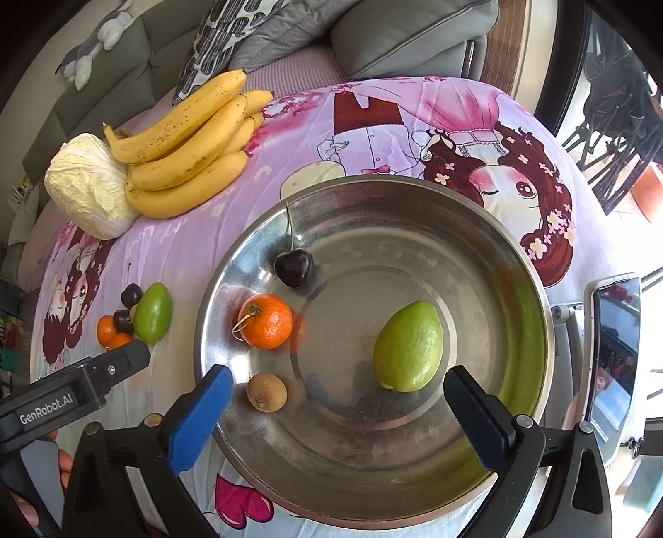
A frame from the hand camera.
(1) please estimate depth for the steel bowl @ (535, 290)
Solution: about 12.7 cm
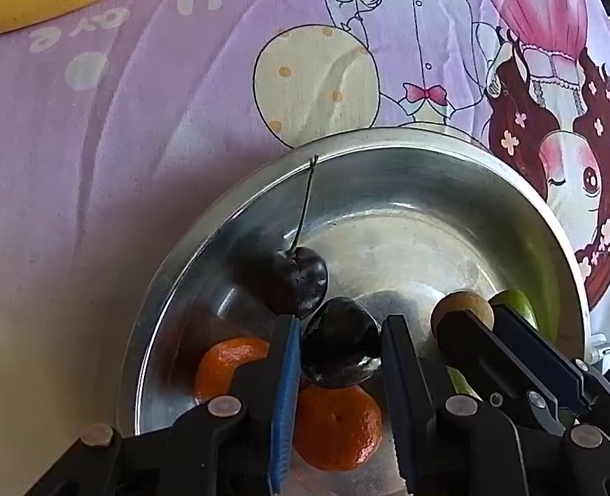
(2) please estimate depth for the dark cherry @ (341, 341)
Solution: about 12.8 cm
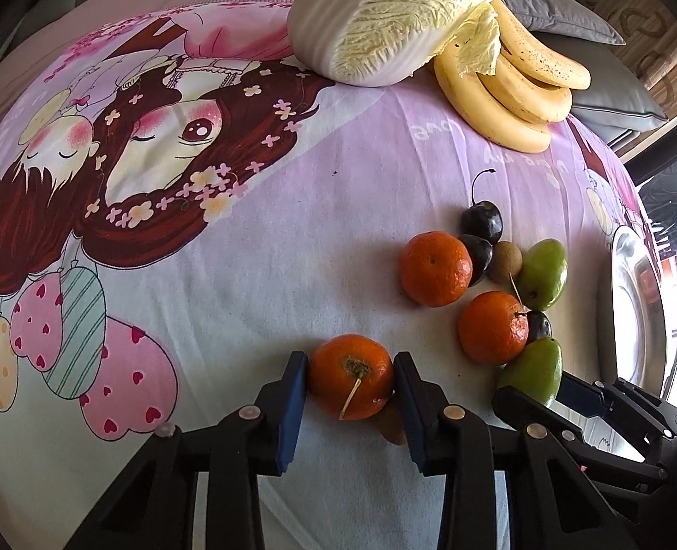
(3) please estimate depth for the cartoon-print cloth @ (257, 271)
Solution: about 13.3 cm
